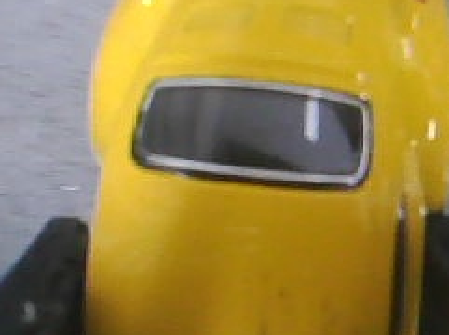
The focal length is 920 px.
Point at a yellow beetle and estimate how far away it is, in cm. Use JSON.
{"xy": [276, 99], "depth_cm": 9.8}
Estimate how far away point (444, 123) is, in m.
0.122
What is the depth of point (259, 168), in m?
0.096
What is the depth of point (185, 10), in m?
0.109
